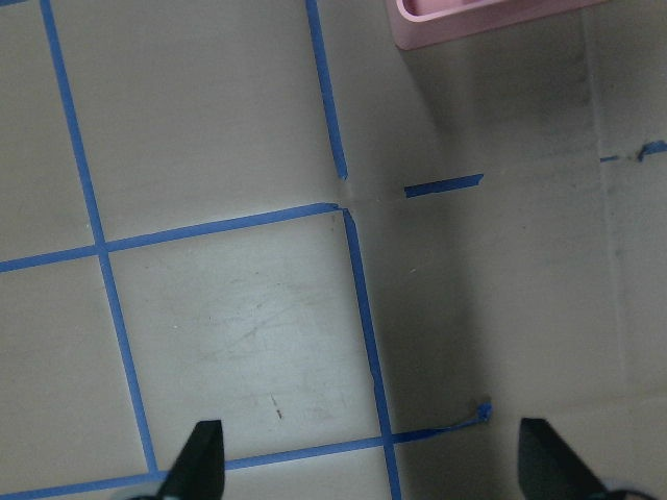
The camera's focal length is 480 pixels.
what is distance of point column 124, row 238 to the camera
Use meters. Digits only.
0.464
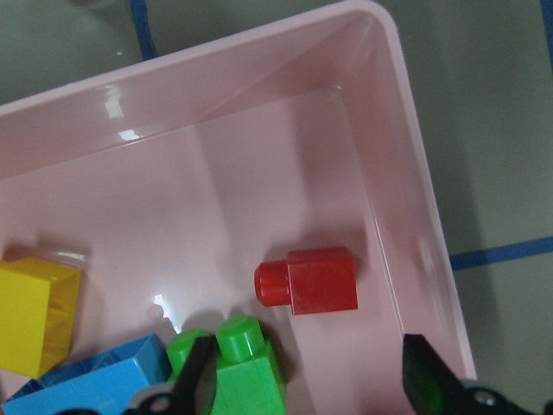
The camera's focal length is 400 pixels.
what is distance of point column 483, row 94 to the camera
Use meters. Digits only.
0.242
